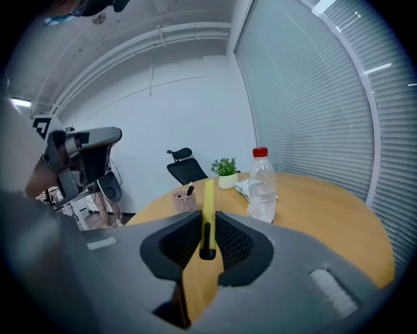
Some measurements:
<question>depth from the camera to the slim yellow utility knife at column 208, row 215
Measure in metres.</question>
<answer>It's roughly 0.107 metres from the lens.</answer>
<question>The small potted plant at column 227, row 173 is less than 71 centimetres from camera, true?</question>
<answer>yes</answer>
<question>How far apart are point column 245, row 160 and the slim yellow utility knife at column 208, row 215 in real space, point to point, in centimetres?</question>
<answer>It's about 135.5 centimetres.</answer>
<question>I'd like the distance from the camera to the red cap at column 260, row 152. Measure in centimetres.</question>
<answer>Estimated at 18.3 centimetres.</answer>
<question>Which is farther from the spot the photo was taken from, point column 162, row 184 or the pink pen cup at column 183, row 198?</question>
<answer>The farther one is point column 162, row 184.</answer>
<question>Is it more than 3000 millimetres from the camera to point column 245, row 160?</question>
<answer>no</answer>
